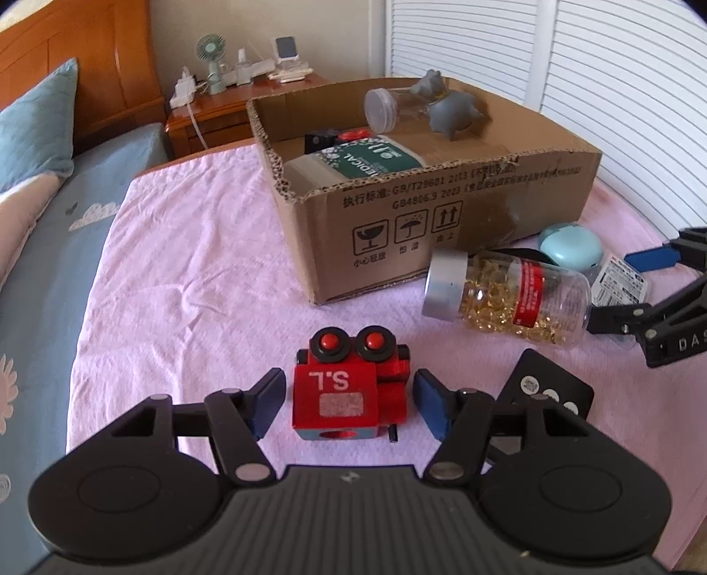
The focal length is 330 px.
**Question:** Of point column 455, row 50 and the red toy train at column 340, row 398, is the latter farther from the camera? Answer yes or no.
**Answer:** no

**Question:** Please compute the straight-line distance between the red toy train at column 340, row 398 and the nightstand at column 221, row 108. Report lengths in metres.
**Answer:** about 0.834 m

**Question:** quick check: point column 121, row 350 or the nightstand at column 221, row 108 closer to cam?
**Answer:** point column 121, row 350

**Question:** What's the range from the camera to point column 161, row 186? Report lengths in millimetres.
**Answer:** about 309 mm

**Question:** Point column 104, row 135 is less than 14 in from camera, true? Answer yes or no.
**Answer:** no

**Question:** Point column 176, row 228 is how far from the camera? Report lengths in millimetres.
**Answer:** about 254 mm

